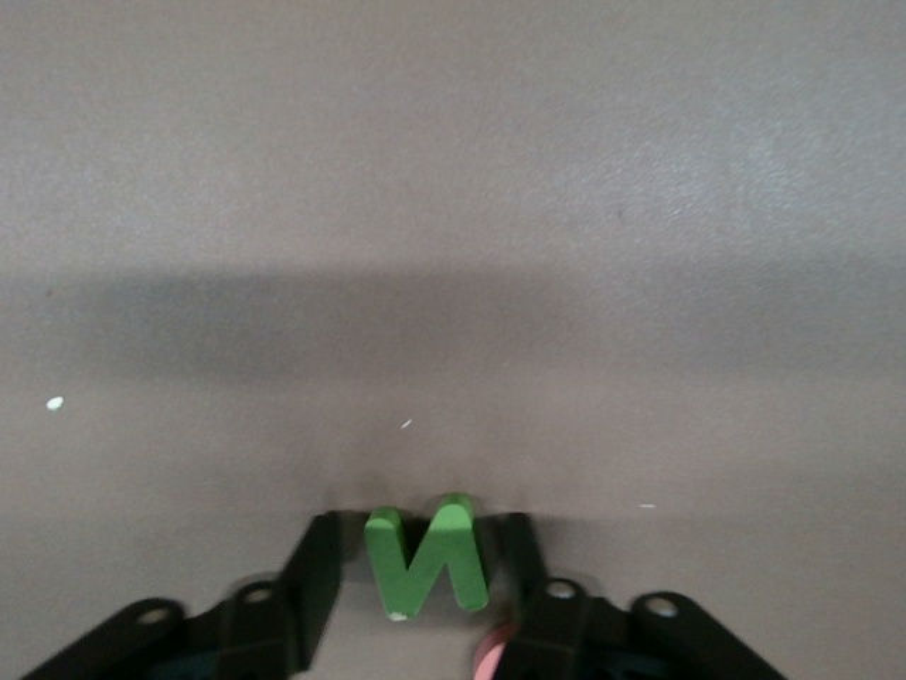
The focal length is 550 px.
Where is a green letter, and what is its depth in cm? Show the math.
Position in the image: (406, 580)
Edges: (373, 569), (479, 549)
Apparent size = sqrt((479 - 373)**2 + (569 - 549)**2) = 108 px
Actual size ~ 3.0 cm
Depth = focal length * actual size / apparent size = 550 * 3.0 / 108 = 15.3 cm
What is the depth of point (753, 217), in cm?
13.9
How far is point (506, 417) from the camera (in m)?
0.150
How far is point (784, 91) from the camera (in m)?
0.134
